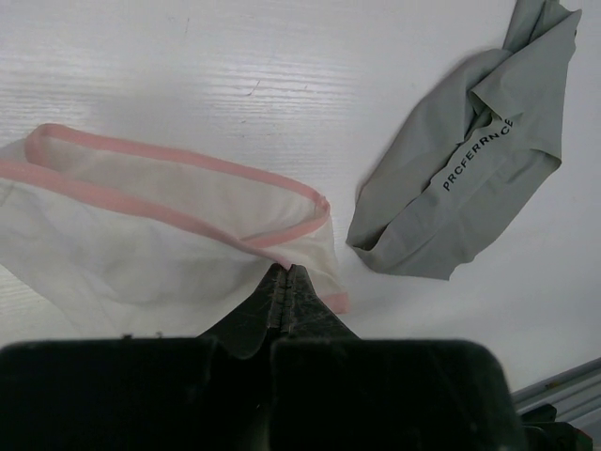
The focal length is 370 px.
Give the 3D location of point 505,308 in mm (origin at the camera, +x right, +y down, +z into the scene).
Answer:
(222, 85, 400)

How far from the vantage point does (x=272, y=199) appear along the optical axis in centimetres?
25.4

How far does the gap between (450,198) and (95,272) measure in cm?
26.9

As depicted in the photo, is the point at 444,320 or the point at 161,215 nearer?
the point at 161,215

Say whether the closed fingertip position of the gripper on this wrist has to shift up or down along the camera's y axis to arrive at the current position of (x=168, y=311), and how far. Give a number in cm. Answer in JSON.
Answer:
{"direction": "down", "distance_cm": 3.6}

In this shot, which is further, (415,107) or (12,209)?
(415,107)

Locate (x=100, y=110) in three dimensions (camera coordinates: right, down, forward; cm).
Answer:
(-11.1, -6.5, 19.8)

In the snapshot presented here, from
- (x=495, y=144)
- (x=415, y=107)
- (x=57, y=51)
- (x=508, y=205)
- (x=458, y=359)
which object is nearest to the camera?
(x=458, y=359)

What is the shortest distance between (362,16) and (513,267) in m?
0.29

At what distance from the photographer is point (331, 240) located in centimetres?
28.0

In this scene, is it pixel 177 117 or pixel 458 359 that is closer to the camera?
pixel 458 359

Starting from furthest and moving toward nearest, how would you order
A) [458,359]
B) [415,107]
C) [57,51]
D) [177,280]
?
1. [415,107]
2. [177,280]
3. [57,51]
4. [458,359]

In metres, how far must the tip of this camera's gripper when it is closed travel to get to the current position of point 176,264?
0.11

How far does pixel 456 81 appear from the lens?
27.6cm

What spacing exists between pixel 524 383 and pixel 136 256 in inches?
19.12

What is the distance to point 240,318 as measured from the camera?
8.9 cm

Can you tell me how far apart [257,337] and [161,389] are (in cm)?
4.6

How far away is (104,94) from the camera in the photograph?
19.7cm

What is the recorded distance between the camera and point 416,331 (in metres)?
0.35

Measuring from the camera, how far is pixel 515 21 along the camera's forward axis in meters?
0.29

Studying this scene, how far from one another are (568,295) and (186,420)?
537 millimetres

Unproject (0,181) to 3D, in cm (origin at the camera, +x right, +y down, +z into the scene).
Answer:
(-15.5, -2.5, 18.6)

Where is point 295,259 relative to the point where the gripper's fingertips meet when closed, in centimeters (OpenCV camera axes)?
(0.0, 0.5, 12.0)

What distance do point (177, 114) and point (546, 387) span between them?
55.8cm

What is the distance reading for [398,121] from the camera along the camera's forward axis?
27.7 centimetres

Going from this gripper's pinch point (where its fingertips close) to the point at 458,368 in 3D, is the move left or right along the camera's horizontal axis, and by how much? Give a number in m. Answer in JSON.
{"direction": "right", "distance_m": 0.020}

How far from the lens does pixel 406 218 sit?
0.30 metres
